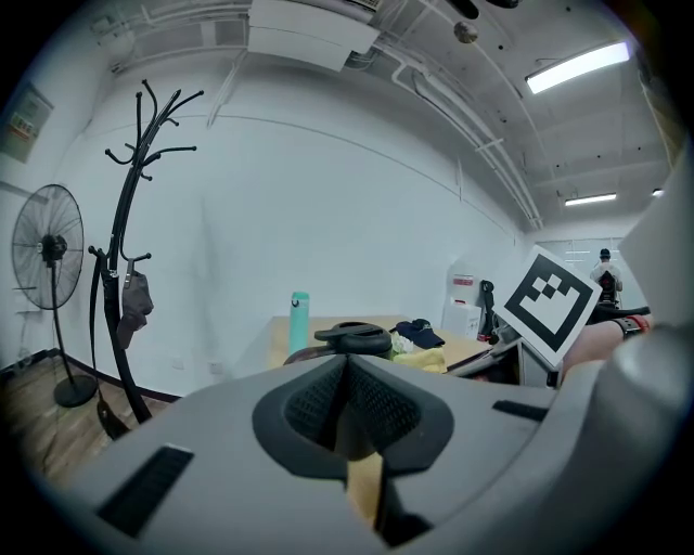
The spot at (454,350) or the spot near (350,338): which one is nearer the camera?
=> the spot near (350,338)
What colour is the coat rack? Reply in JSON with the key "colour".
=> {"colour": "black"}
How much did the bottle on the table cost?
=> I can't tell the bottle's price from the photo.
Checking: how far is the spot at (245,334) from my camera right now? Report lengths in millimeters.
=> 929 mm
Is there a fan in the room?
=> Yes, a standing fan is on the left.
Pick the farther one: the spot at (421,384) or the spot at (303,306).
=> the spot at (303,306)
